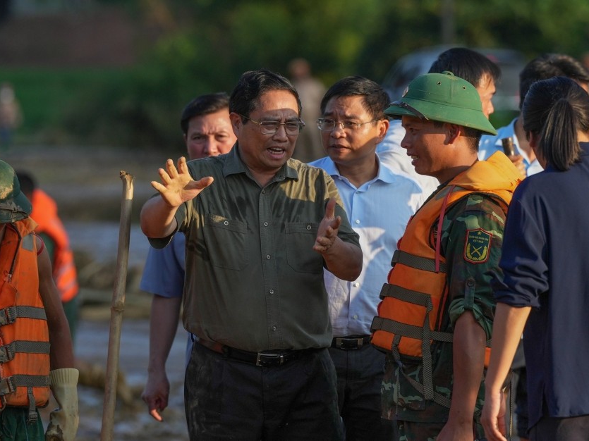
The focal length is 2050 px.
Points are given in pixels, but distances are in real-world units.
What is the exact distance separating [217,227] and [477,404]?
5.04 feet

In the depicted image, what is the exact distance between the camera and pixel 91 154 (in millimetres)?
59883

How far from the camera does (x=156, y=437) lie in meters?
15.3

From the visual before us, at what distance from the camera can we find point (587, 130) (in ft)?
24.0

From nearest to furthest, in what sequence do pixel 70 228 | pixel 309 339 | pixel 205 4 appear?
1. pixel 309 339
2. pixel 70 228
3. pixel 205 4

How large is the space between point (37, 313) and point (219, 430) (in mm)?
921

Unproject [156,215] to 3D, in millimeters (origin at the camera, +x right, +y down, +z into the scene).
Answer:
(-535, -18, 7944)

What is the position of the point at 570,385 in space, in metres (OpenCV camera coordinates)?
(0.93, 0.56, 6.87)

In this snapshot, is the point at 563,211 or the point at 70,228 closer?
the point at 563,211

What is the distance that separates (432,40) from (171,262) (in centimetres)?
4013

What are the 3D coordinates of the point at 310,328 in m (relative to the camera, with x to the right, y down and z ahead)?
(0.07, 0.46, 8.67)

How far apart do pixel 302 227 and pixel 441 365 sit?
135 centimetres

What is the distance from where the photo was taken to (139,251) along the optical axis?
31.2 metres

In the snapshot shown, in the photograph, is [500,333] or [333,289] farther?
[333,289]

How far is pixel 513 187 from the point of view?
7952mm

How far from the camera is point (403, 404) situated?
25.5 ft

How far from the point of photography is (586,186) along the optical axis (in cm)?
700

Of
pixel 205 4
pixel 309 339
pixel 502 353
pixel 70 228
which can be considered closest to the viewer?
pixel 502 353

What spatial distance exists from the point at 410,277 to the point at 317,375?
1214 mm

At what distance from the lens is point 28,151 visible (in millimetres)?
60779

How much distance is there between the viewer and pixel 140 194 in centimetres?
4273

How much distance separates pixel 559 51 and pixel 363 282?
129ft

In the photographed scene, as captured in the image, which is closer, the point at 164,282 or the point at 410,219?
the point at 410,219
